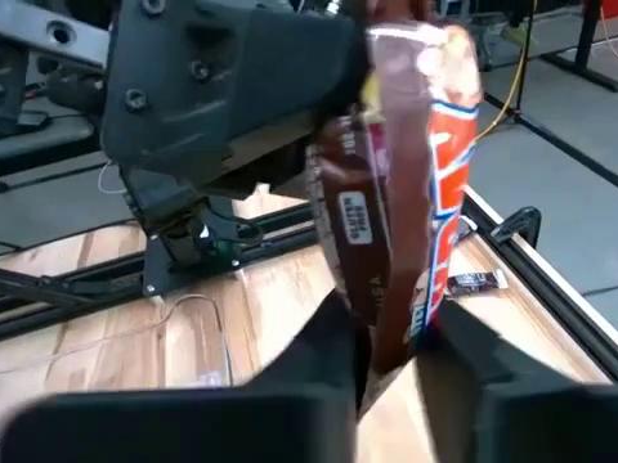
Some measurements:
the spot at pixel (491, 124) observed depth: 2.4 meters
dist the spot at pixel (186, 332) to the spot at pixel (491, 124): 2.3 meters
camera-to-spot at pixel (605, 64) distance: 2.7 meters
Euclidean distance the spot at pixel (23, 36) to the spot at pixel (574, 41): 3.8 meters
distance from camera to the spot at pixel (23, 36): 0.1 meters
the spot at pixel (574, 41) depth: 3.0 meters
